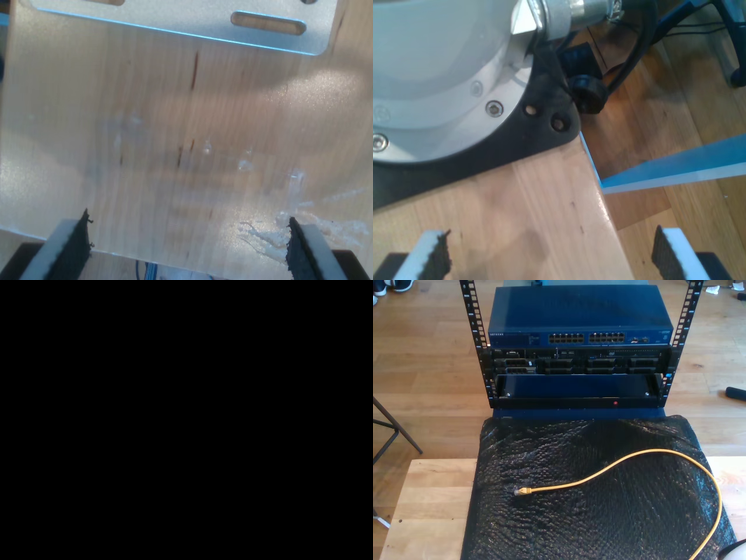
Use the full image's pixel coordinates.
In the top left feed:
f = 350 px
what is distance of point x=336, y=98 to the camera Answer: About 5.8 in.
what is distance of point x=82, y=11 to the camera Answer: About 5.6 in.
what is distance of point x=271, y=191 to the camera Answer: About 6.3 in.
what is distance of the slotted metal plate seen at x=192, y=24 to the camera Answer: About 5.5 in.
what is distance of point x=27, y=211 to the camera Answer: About 6.6 in.
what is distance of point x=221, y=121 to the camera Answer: About 6.0 in.
